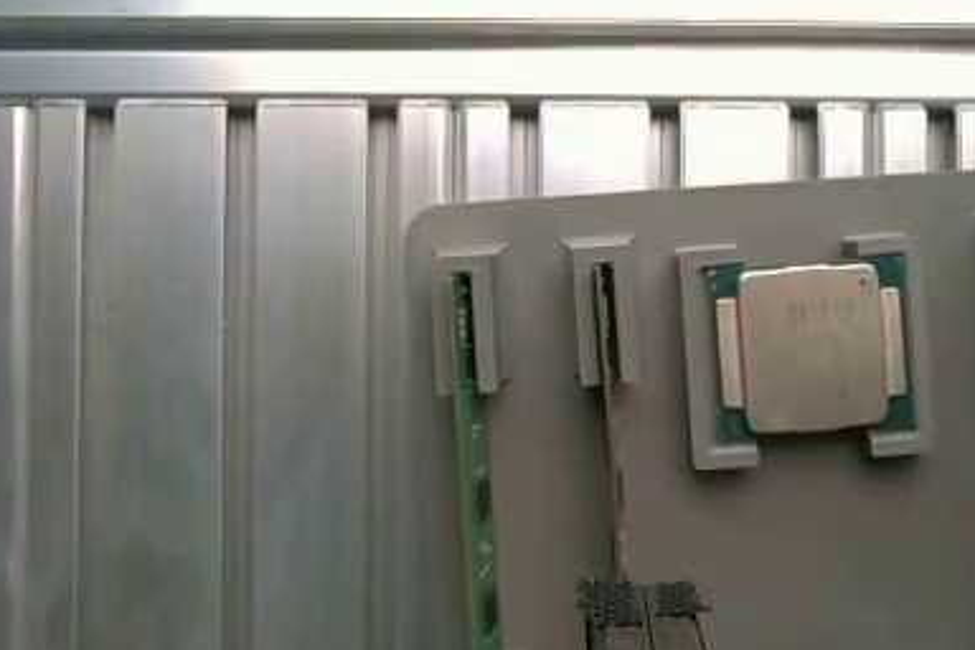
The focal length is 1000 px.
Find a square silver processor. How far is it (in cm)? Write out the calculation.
Position in the image: (811, 318)
Opposite edges: (807, 268), (819, 430)
Apparent span = √((819 − 807)² + (430 − 268)²) = 162 px
Actual span ≈ 4.3 cm
Depth = focal length × actual span / apparent span = 1000 × 4.3 / 162 = 26.5 cm
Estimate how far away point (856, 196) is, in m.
0.281
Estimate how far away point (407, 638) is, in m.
0.279
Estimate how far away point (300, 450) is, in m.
0.281
